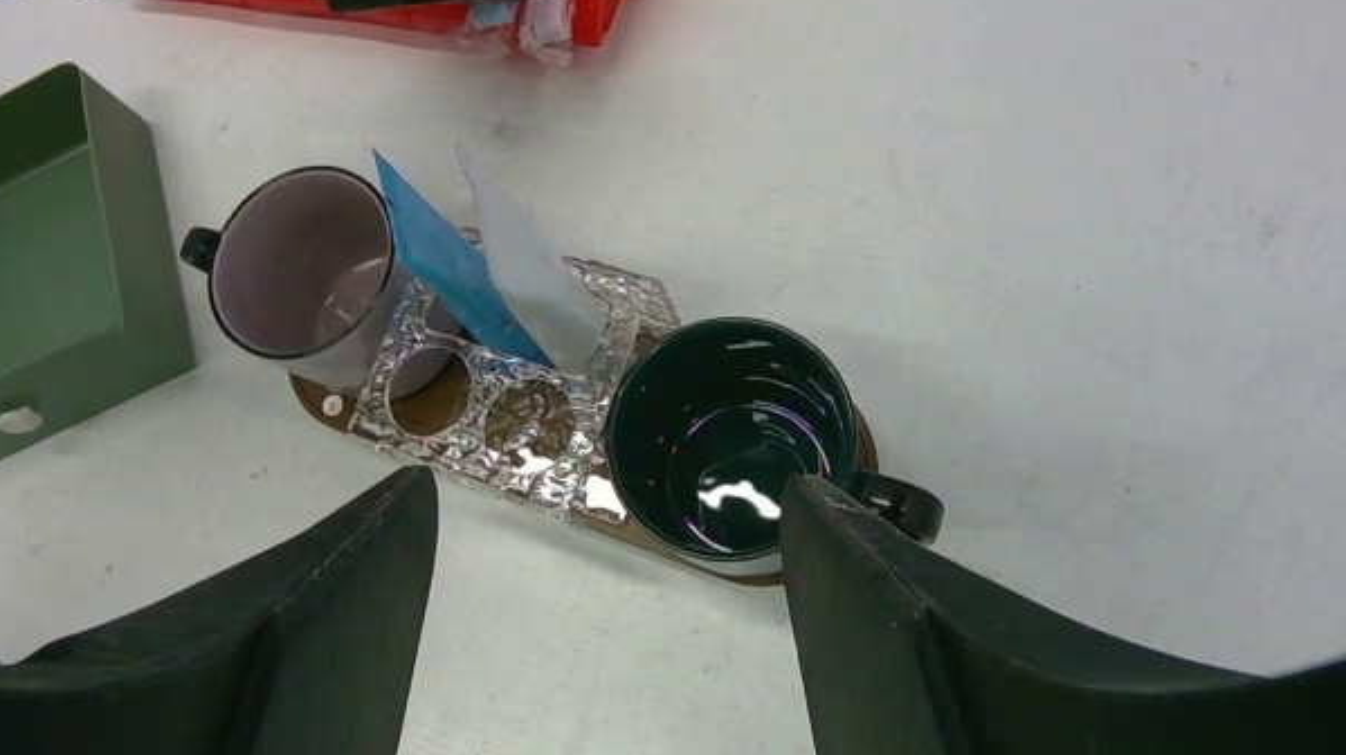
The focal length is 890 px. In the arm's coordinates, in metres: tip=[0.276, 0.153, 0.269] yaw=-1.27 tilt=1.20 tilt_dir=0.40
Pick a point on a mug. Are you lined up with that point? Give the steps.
Mug: pixel (304, 275)
Where the gripper would land if lowered straight down: (762, 605)
Offset right in the picture ≈ -0.209 m
Offset up in the picture ≈ 0.157 m
Picture right, in the arm's axes = (cos(yaw), sin(yaw)) = (cos(-1.27), sin(-1.27)) = (0.296, -0.955)
Picture up, in the arm's axes = (-sin(yaw), cos(yaw)) = (0.955, 0.296)
Move = offset right · picture right + offset up · picture up = -0.209 · (0.296, -0.955) + 0.157 · (0.955, 0.296) = (0.088, 0.246) m
Target = tip + move = (0.276, 0.153) + (0.088, 0.246) = (0.364, 0.399) m
Distance to move = √(0.088² + 0.246²) = 0.261 m
Lined up (within 0.02 m)? 0.261 ≥ 0.02, so no
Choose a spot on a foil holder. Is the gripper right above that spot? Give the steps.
Foil holder: pixel (508, 425)
Where the gripper would land if lowered straight down: (762, 605)
Offset right in the picture ≈ -0.083 m
Offset up in the picture ≈ 0.061 m
Picture right, in the arm's axes = (cos(yaw), sin(yaw)) = (cos(-1.27), sin(-1.27)) = (0.296, -0.955)
Picture up, in the arm's axes = (-sin(yaw), cos(yaw)) = (0.955, 0.296)
Move = offset right · picture right + offset up · picture up = -0.083 · (0.296, -0.955) + 0.061 · (0.955, 0.296) = (0.034, 0.097) m
Target = tip + move = (0.276, 0.153) + (0.034, 0.097) = (0.310, 0.250) m
Distance to move = √(0.034² + 0.097²) = 0.103 m
Lined up (within 0.02 m)? 0.103 ≥ 0.02, so no
